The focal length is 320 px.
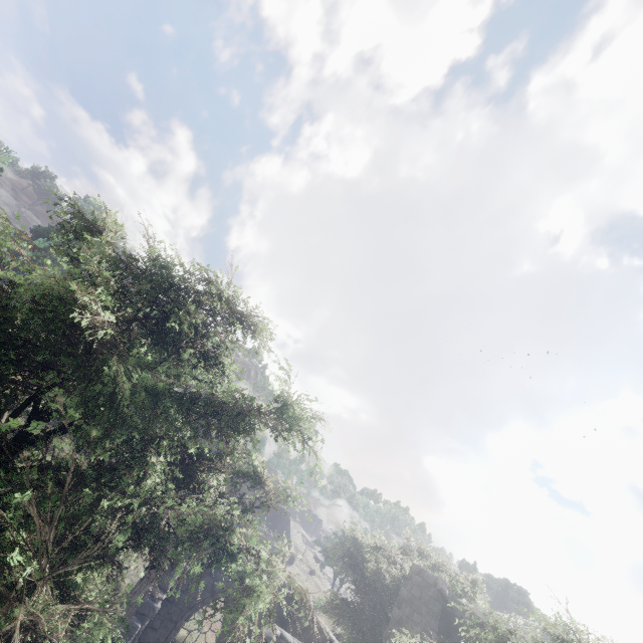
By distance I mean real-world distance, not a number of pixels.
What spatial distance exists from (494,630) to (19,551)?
6163 mm

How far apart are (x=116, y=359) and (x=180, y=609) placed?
510 inches

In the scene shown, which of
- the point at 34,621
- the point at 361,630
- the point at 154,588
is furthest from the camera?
the point at 361,630

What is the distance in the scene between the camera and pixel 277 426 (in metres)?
4.92

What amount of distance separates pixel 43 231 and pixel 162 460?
35.3 meters

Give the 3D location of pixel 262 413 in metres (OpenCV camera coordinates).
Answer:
(-0.85, 1.33, 4.66)

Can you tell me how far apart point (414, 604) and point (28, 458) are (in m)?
17.1

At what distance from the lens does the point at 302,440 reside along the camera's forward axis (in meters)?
4.76

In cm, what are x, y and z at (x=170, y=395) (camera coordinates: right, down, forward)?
(-214, 105, 455)

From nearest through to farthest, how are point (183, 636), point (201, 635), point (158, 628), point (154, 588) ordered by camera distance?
point (154, 588) → point (158, 628) → point (183, 636) → point (201, 635)

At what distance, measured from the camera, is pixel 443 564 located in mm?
17297

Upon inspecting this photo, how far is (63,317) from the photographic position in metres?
3.30

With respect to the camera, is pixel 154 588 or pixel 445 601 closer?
pixel 154 588

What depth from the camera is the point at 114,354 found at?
11.5 feet

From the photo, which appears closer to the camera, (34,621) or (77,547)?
(34,621)

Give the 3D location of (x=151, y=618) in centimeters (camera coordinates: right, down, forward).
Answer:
(-506, 882, 955)

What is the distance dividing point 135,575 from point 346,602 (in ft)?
38.9

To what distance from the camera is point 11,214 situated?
2943 inches

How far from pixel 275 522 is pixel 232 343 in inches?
2115

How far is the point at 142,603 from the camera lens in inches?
376

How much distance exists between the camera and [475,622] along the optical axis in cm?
509

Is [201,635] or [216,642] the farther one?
[201,635]

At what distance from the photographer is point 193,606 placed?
37.9 ft
